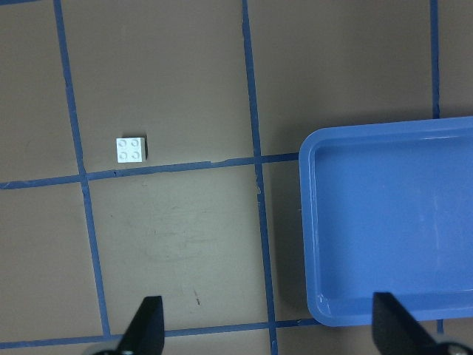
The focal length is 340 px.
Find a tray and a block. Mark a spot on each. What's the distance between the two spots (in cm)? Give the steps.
Tray: at (386, 188), depth ≈ 46.3 cm
Block: at (130, 148), depth ≈ 44.9 cm
Gap across the image ≈ 34.6 cm
Depth gap = 46.3 - 44.9 = 1.4 cm
Straight-line distance = sqrt(gap across the image^2 + depth gap^2) = sqrt(34.6^2 + 1.4^2) = 34.6 cm
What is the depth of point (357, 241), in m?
0.473
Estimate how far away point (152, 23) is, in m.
0.446
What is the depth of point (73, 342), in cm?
50.3
